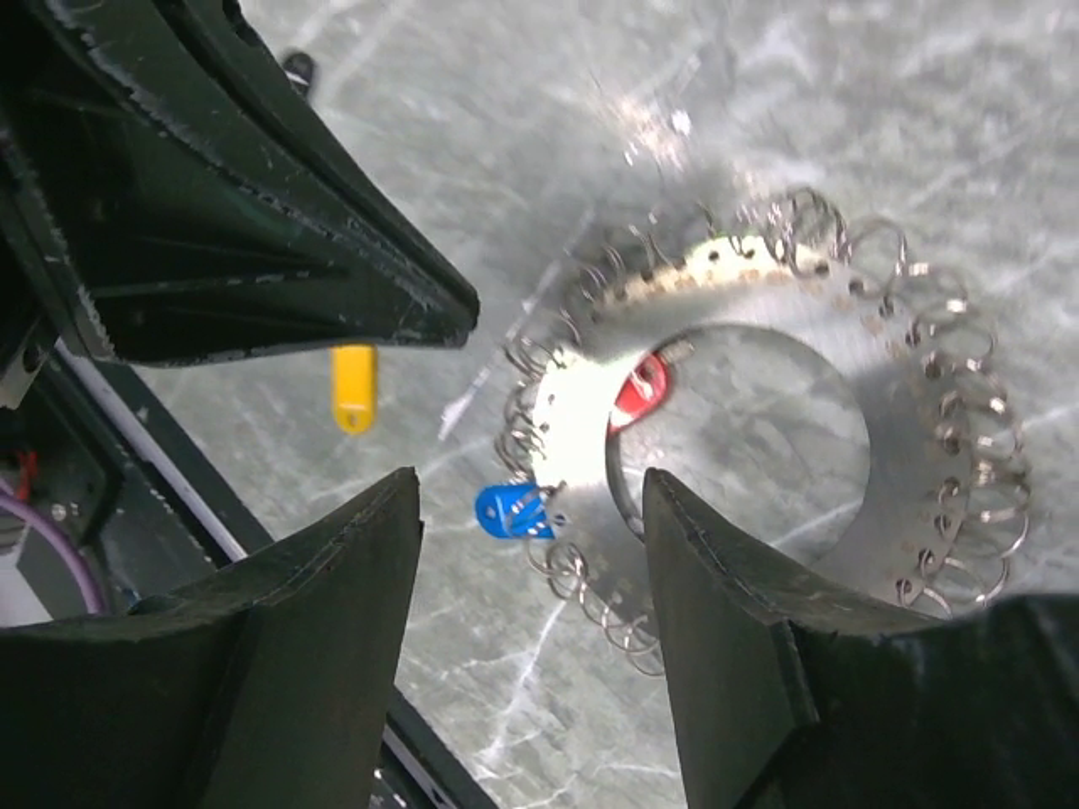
Give me the range from the camera to the blue-capped key. Answer in inches. A rough figure will do. Say it as you would aloud. ten inches
Let me know whether the blue-capped key exceeds 2 inches in width. no
